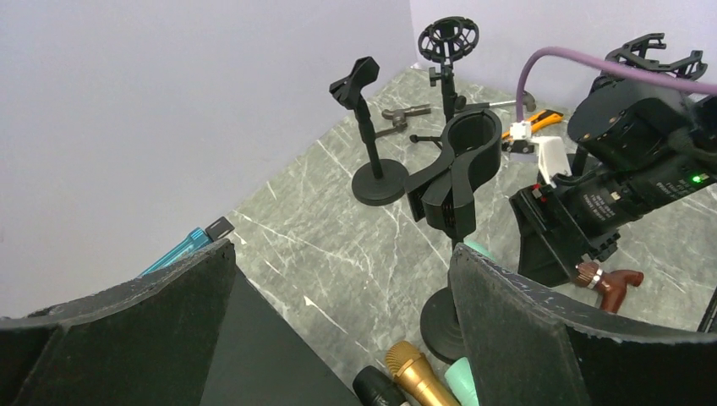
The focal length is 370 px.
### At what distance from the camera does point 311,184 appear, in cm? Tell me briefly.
Roughly 73.8cm from the viewpoint.

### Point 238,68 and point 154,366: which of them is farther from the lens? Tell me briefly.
Point 238,68 is the farther one.

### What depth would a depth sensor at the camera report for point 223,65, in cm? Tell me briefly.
61.9cm, roughly.

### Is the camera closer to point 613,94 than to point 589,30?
yes

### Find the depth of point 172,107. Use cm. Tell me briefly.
58.9cm, roughly.

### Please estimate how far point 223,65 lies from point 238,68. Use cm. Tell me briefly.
The distance is about 2.9cm.

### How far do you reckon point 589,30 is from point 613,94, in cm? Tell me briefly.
Close to 44.4cm.

